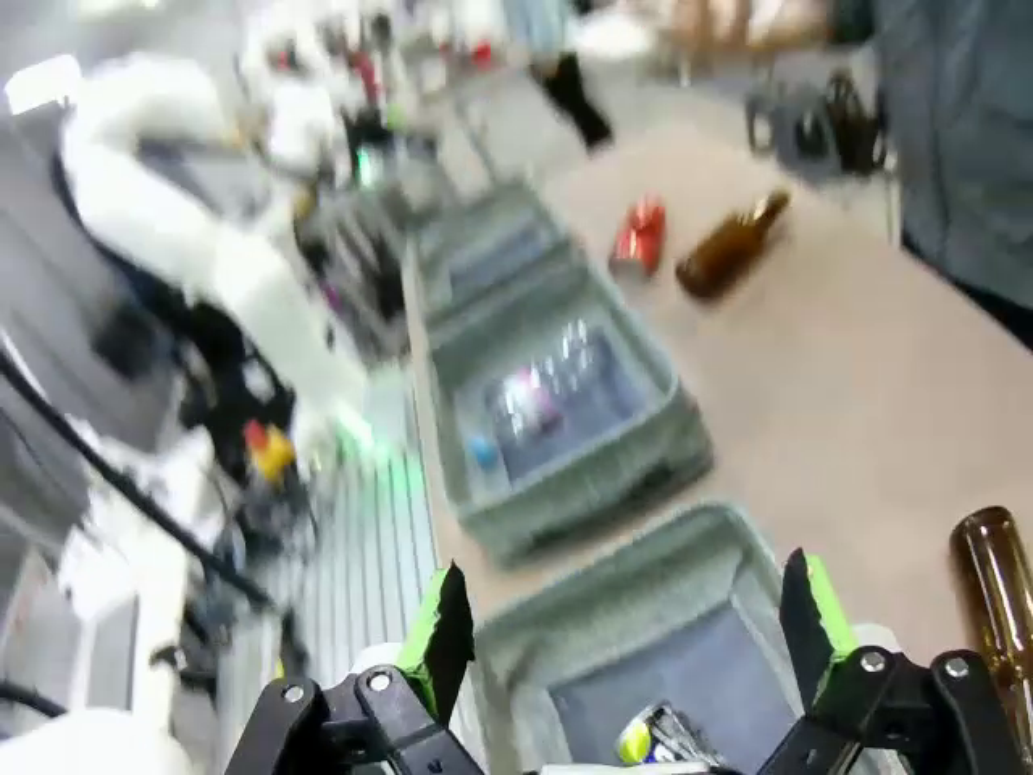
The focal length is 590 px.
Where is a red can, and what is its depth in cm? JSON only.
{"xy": [641, 233], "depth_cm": 68.8}
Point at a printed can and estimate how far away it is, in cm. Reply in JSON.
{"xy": [662, 737], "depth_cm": 31.3}
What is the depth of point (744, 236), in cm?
60.2
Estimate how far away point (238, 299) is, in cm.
86.1
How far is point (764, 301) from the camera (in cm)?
57.5
